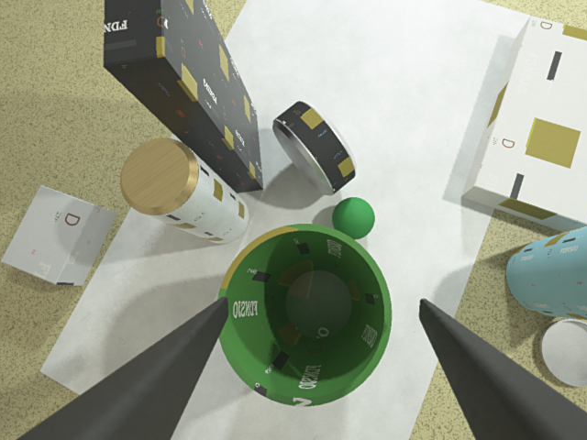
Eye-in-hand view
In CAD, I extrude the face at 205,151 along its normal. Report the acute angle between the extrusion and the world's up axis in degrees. 90 deg.
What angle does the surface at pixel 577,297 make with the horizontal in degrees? 90 deg.
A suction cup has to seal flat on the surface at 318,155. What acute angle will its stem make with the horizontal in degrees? 61 deg.
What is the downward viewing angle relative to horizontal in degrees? 76 deg.
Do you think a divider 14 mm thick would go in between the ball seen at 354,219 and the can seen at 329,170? No.
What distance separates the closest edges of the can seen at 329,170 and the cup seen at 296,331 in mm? 54 mm.
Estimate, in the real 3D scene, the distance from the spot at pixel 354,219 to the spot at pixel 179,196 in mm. 147 mm.
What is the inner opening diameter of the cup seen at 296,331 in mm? 89 mm.
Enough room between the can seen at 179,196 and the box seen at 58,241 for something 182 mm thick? No.
